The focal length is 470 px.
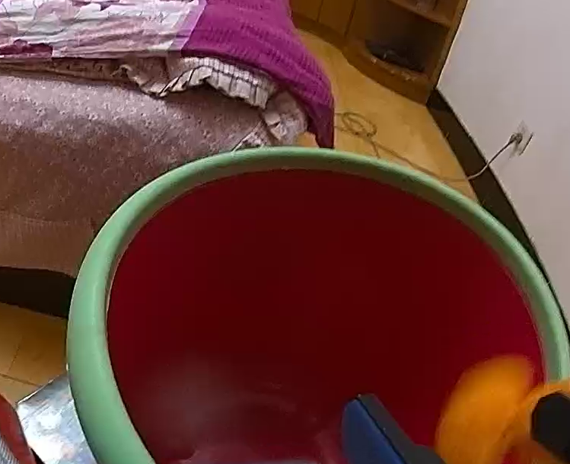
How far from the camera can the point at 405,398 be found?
1.078 ft

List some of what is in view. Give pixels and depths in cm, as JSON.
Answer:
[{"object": "red bin", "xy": [325, 296], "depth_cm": 34.3}]

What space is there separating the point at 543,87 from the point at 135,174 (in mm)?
1411

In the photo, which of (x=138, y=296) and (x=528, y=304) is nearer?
(x=138, y=296)

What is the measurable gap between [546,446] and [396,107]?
213.4 centimetres

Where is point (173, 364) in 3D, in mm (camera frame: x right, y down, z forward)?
(-76, 93, 311)

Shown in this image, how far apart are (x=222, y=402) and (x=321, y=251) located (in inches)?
6.08

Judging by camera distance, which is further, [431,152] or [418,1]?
[418,1]

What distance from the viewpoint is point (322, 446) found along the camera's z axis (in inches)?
14.81

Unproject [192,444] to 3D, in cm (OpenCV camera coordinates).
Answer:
(-6.8, 17.0, 34.1)

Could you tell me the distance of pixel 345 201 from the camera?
30.0 centimetres

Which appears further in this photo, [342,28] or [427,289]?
[342,28]

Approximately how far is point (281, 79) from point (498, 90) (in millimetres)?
1421

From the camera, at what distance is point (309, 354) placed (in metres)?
0.379

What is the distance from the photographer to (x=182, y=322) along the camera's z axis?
29.3 cm

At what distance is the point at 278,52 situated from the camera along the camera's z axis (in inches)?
22.59

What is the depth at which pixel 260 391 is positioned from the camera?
38.5cm

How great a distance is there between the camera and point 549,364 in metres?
0.213
